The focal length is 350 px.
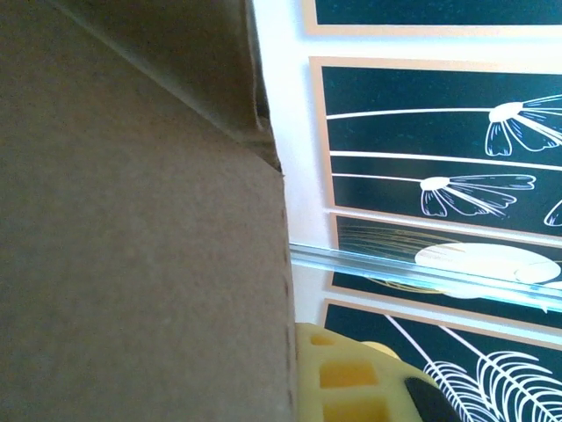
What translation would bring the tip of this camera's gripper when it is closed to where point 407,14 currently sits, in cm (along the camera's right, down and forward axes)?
(9.1, -17.7, 15.4)

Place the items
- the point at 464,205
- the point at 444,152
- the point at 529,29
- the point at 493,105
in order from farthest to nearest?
the point at 464,205 > the point at 444,152 > the point at 493,105 > the point at 529,29

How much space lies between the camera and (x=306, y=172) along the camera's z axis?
1.638ft

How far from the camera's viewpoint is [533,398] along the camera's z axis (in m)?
0.671

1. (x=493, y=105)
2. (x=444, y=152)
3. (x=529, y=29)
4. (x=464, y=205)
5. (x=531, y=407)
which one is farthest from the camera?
(x=531, y=407)

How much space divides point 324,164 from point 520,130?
22.0 centimetres

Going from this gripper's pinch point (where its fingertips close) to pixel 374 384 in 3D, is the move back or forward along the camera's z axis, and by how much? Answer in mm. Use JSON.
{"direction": "back", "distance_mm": 30}

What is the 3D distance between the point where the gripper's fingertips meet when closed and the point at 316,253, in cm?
75.0

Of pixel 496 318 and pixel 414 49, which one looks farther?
pixel 496 318

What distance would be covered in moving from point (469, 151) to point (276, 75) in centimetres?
22.3

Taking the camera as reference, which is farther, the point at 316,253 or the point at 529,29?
the point at 316,253

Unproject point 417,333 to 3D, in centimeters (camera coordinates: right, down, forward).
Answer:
(30.2, 26.3, 75.4)

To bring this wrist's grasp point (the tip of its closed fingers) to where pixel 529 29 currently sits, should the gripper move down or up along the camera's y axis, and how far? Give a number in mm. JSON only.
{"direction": "up", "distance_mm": 161}

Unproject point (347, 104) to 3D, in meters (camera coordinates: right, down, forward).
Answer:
(0.068, -0.110, 0.349)

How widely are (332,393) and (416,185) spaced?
1.465 feet

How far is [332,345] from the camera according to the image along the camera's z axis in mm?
77

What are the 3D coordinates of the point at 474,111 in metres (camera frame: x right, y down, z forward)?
(0.181, -0.094, 0.319)

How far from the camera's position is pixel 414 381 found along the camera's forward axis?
0.063 m

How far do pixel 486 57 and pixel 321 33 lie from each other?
12.8cm

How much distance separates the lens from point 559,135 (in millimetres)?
322

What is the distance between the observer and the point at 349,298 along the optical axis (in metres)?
0.809

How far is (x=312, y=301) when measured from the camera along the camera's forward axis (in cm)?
82.1

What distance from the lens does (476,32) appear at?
0.814ft

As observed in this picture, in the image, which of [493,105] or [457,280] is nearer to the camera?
[493,105]

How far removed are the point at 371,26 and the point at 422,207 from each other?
0.323m

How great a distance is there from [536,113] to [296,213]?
1.348 feet

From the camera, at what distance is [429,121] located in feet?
1.135
